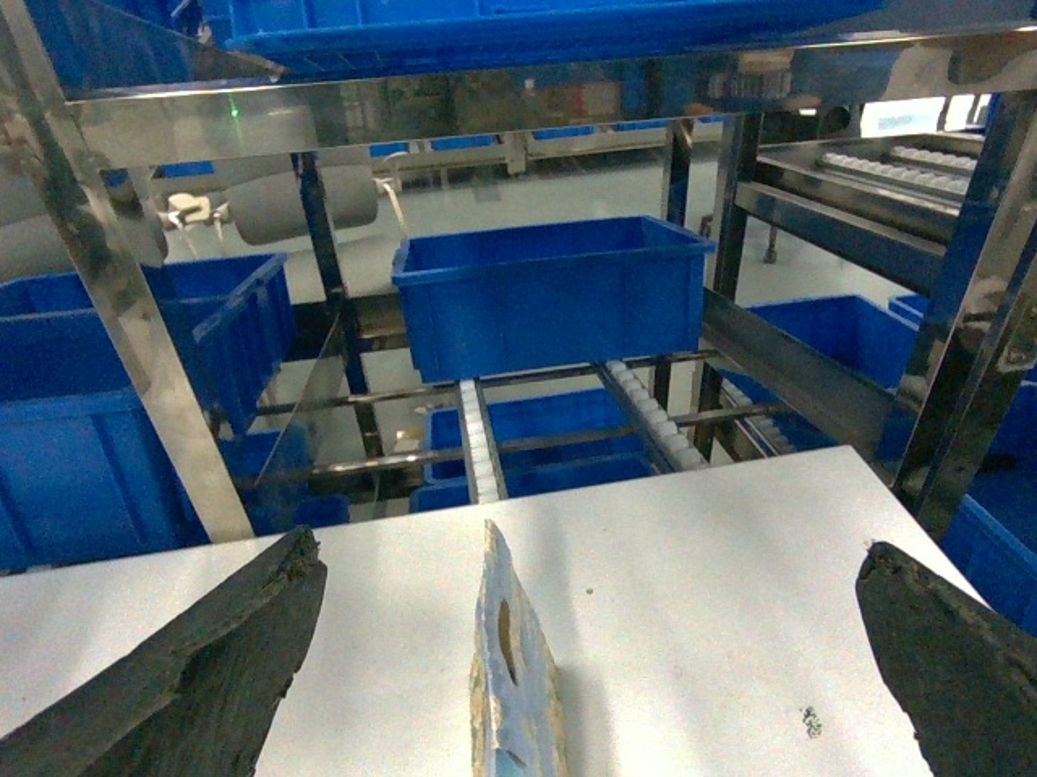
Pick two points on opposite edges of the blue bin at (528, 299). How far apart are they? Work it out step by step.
True size ≈ 44.2 cm
Edge pixels: (404, 312), (701, 282)
Size in the image = √((701 - 404)² + (312 - 282)²) = 299 px
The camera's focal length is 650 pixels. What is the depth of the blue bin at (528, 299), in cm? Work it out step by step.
Depth = focal length × true size / size in the image = 650 × 44.2 / 299 = 96.1 cm
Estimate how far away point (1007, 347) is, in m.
0.620
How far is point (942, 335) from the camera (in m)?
0.576
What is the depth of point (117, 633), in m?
0.484
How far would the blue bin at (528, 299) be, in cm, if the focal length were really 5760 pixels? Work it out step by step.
Depth = focal length × true size / size in the image = 5760 × 44.2 / 299 = 851.5 cm
